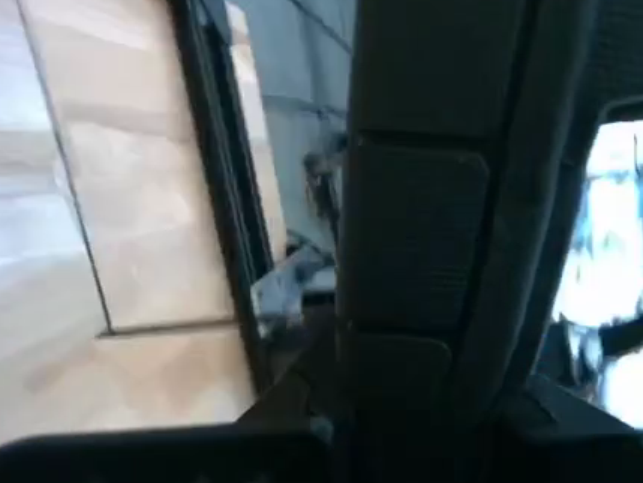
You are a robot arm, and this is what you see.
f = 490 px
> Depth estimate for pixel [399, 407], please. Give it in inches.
2.7
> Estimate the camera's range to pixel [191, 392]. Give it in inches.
15.1
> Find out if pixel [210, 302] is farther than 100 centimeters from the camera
no
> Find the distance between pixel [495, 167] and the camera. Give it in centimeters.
5.9
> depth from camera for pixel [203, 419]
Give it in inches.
15.5
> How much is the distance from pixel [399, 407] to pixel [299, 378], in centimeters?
1.5
